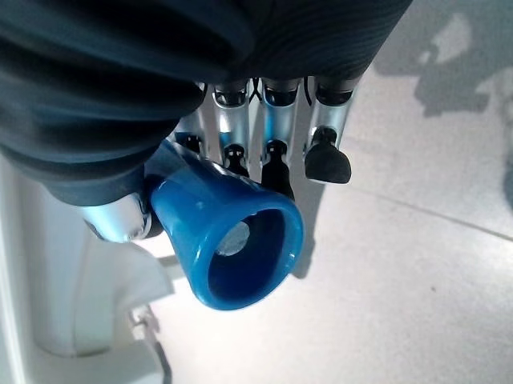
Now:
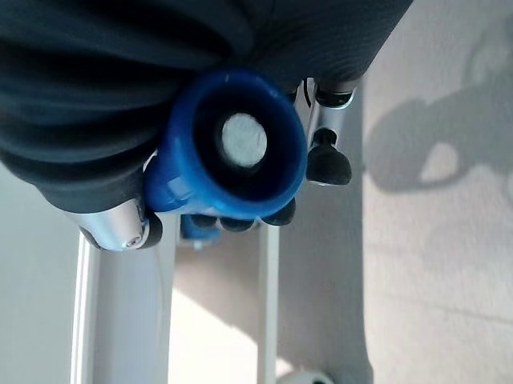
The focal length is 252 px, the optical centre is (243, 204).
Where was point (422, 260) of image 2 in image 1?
[393, 156]
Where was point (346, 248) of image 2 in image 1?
hidden
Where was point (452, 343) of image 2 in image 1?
[390, 231]
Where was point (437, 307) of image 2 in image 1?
[389, 200]
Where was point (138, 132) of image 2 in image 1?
on the gripper
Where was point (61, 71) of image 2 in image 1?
on the gripper
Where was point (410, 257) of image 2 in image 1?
[383, 152]
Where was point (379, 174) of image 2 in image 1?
[385, 56]
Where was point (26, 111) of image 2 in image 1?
on the gripper
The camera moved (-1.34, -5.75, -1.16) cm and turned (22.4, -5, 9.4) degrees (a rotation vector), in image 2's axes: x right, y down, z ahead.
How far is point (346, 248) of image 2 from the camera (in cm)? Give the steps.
Match in image 1: hidden, so can't triangulate
Estimated depth ≈ 58.2 cm
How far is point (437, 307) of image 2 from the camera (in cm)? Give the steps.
Match in image 1: (389, 200)
Lens distortion: small
Corrected for the turn = (389, 200) rotated by (-22.4, 5, -9.4) degrees = (435, 276)
Disparity in y = 276 − 307 = -31 px
Pixels from centre = 276 − 204 = 72 px
Depth = (focal length × move down − pixels from centre × move ahead) ÷ disparity = (252 × (-5.75) − 72 × (-1.16)) ÷ (-31) = (-1449 − (-83.52)) ÷ (-31) = -1365.48 ÷ (-31) = 44.0 cm
